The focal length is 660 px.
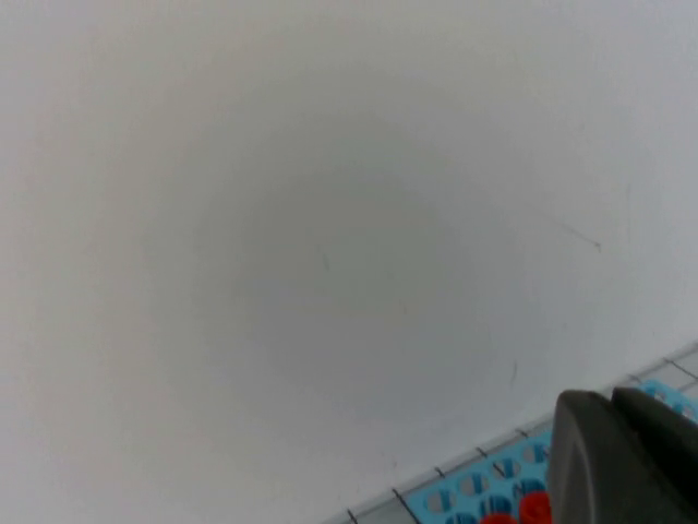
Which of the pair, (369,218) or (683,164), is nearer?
(369,218)

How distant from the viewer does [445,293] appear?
598 millimetres

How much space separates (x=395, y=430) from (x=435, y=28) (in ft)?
1.196

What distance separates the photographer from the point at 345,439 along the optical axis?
622 mm

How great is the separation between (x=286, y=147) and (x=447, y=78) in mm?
139

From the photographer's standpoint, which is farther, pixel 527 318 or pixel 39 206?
pixel 527 318

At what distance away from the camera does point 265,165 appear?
1.616ft

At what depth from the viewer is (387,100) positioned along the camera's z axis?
508 millimetres

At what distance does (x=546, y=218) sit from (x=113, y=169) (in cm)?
37.4

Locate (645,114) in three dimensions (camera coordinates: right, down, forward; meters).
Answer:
(0.265, -0.140, 0.605)

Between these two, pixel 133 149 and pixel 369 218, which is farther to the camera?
pixel 369 218

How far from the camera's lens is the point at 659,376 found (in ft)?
2.385

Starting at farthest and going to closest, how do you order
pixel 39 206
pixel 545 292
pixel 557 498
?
pixel 545 292 > pixel 39 206 > pixel 557 498

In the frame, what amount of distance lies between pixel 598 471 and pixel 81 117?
0.426m

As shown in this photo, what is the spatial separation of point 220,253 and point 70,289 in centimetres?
10.8

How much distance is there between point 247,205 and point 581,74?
0.995 ft

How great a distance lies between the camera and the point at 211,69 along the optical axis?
0.453 metres

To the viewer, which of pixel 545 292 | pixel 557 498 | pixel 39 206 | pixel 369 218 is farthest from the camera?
pixel 545 292

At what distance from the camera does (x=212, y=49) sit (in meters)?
0.448

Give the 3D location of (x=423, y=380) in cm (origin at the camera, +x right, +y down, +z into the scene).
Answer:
(6.8, 10.6, 62.9)

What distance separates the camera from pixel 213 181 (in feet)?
1.584

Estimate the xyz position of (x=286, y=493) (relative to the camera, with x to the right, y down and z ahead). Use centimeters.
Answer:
(-6.1, 21.0, 62.1)

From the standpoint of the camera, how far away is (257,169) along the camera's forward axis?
49.2 cm
